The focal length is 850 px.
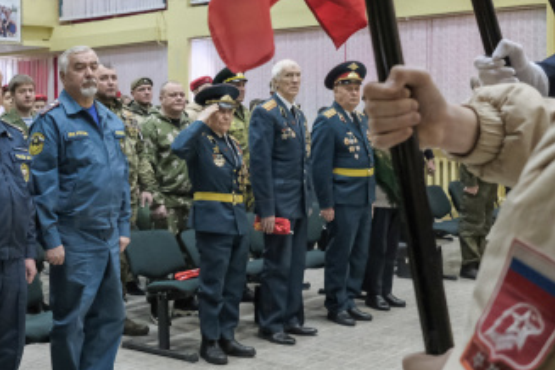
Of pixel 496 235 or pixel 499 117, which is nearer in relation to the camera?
pixel 496 235

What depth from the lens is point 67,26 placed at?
13670mm

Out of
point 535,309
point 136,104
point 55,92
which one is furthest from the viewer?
point 55,92

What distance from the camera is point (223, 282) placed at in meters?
5.39

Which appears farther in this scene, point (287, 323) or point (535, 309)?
point (287, 323)

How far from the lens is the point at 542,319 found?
61 cm

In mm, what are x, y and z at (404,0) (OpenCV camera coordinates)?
(1435, -2133, 10187)

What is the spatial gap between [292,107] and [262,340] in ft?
5.32

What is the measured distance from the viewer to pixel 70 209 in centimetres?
406

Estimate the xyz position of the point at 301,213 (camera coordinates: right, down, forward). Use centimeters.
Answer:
(15, 19, 595)

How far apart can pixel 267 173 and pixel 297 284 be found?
0.83 m

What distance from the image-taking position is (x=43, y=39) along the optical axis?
1368 centimetres

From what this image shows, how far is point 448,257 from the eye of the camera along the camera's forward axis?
8.95 m

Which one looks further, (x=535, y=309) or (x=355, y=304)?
(x=355, y=304)

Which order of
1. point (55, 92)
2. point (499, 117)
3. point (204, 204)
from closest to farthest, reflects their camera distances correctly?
point (499, 117)
point (204, 204)
point (55, 92)

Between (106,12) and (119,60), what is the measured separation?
79 cm

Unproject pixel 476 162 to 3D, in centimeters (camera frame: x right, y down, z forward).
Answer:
(27, -3, 125)

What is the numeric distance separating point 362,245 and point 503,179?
5440mm

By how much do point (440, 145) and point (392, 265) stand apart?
20.1ft

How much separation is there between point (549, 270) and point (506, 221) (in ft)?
0.18

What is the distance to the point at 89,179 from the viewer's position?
4.06 metres

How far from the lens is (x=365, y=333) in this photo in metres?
6.11

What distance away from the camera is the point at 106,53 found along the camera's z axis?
43.6 ft
